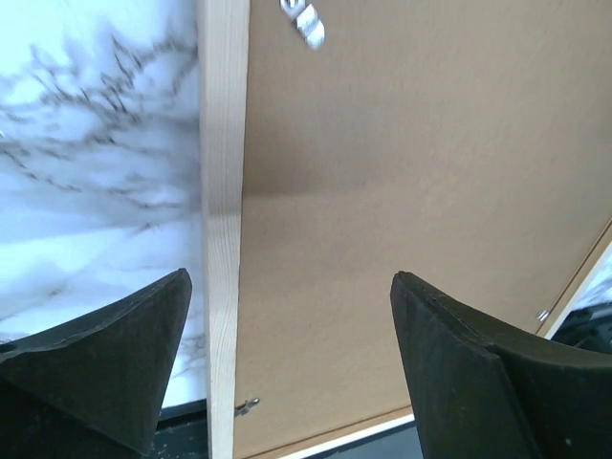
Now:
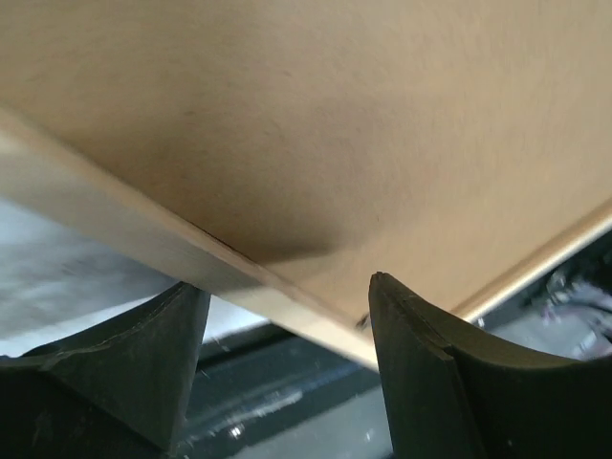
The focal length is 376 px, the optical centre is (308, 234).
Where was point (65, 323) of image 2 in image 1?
hidden
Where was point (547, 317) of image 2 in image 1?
hidden
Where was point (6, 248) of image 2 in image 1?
hidden
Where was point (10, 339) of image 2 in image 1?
hidden
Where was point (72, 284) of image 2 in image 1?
hidden
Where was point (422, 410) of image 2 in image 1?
on the gripper
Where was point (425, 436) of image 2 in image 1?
on the gripper
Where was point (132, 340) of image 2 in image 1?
on the gripper
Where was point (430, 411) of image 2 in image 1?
on the gripper
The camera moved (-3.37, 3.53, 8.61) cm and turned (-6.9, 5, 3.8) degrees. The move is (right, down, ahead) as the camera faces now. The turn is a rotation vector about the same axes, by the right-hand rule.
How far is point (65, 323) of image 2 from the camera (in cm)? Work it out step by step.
Same point in image 1: hidden, so can't triangulate
Estimated depth ≈ 13.5 cm
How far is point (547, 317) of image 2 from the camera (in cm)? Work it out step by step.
Same point in image 1: hidden, so can't triangulate
Estimated depth ≈ 46.4 cm
